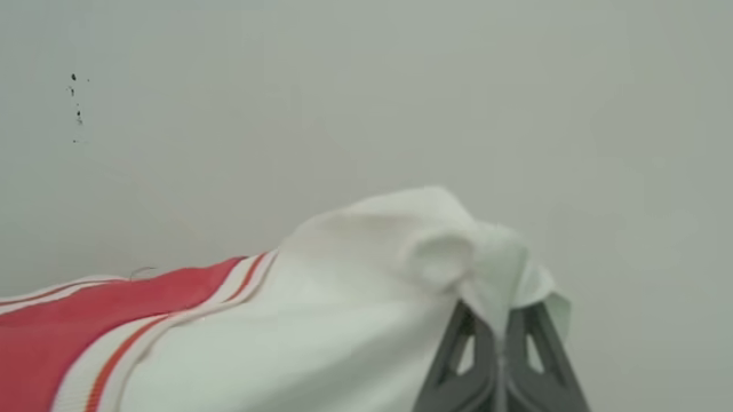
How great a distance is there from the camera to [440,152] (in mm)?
390

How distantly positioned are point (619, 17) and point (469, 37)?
97 mm

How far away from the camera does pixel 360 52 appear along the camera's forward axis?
39.4 cm

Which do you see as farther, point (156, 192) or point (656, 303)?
point (156, 192)

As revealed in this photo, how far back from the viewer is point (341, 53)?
0.397 metres

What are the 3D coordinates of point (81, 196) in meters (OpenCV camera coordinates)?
(-0.203, -0.005, 0.461)

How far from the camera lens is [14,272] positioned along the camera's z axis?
48.6 centimetres

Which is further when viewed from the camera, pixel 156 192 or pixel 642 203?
pixel 156 192

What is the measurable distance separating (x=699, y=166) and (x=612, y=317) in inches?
4.76

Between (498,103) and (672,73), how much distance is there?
11.7 cm

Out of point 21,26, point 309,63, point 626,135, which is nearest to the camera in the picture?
point 626,135

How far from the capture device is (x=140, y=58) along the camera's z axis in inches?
17.08

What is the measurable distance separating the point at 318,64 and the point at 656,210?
250 mm

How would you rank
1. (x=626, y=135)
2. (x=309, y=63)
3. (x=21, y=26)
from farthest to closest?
(x=21, y=26), (x=309, y=63), (x=626, y=135)

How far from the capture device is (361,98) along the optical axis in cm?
39.9

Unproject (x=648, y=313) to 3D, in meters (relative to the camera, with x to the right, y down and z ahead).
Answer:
(0.199, 0.074, 0.361)

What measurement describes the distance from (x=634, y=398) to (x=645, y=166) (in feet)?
0.563

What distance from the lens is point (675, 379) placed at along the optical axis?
36.1 cm

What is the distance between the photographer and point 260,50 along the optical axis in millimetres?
410

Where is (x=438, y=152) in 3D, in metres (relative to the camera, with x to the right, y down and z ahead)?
(0.050, -0.037, 0.390)

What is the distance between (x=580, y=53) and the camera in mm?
357

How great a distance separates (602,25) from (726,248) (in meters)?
0.174
